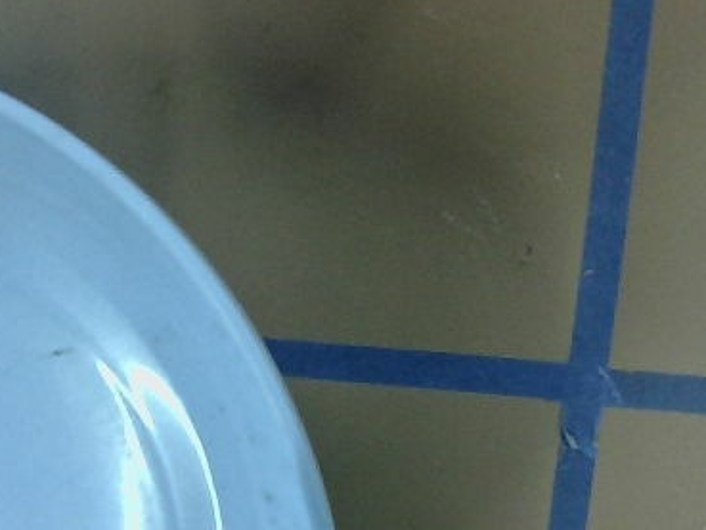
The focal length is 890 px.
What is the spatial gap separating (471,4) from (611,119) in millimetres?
43

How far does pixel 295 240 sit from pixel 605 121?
3.14 inches

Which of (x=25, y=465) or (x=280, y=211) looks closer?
(x=25, y=465)

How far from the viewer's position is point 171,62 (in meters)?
0.218

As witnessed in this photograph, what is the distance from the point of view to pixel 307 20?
21.8cm

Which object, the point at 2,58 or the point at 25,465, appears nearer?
the point at 25,465

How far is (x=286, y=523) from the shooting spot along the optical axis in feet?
0.565

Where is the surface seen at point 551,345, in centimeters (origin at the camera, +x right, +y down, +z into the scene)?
(5.0, 2.0, 22.9)

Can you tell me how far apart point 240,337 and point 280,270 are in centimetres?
6.2

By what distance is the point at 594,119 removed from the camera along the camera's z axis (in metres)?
0.222

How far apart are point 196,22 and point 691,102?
120mm

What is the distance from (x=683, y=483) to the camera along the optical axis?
0.233 meters

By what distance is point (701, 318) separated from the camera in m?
0.228

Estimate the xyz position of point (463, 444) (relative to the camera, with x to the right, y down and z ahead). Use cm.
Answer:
(2.8, 4.6, 23.1)

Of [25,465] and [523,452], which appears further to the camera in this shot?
[523,452]

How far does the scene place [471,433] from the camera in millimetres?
231

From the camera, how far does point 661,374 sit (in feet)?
0.754

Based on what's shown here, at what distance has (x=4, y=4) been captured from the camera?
0.216 m

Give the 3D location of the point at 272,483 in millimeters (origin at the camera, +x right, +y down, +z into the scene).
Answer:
(-16, 43, 173)

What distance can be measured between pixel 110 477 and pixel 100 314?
0.036m

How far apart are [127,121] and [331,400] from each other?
0.289ft
